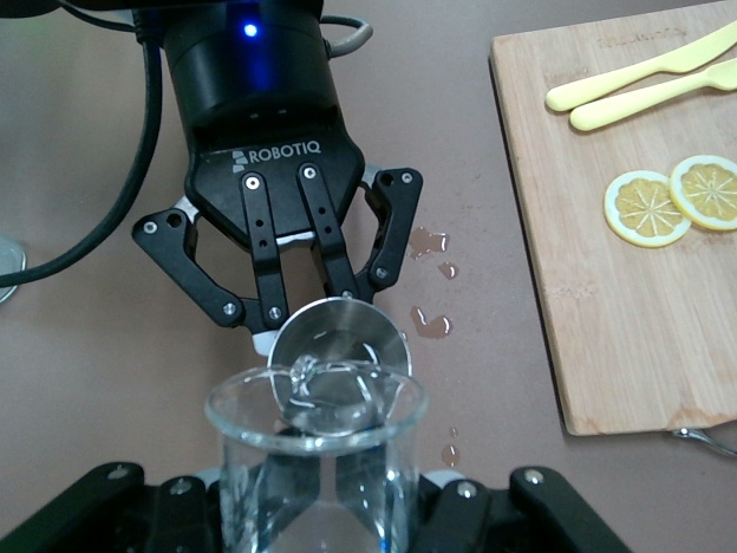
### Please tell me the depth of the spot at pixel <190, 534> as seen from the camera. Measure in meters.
0.088 meters

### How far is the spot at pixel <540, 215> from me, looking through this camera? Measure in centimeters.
32.9 centimeters

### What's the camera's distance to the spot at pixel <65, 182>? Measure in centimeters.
43.1 centimeters

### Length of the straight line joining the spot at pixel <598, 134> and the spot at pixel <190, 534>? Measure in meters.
0.368 meters

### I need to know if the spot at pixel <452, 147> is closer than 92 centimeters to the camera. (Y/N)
Y

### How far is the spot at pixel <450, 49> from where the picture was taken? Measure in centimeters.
42.0 centimeters

